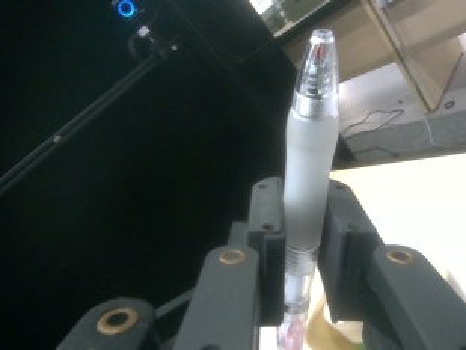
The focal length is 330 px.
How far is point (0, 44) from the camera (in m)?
1.024
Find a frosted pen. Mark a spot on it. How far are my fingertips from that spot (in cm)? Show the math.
Where the fingertips would meet: at (295, 200), depth: about 11.2 cm
Frosted pen: at (312, 116), depth: about 7.2 cm
Ahead = object depth - fingertip depth = 7.2 - 11.2 = -4.0 cm
Right of the fingertips: about 0.1 cm
Down from the fingertips: about -2.1 cm
Straight-line distance = sqrt(ahead^2 + right^2 + down^2) = sqrt((-4.0)^2 + 0.1^2 + (-2.1)^2) = 4.5 cm
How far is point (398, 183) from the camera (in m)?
0.461
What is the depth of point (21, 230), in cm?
100.3
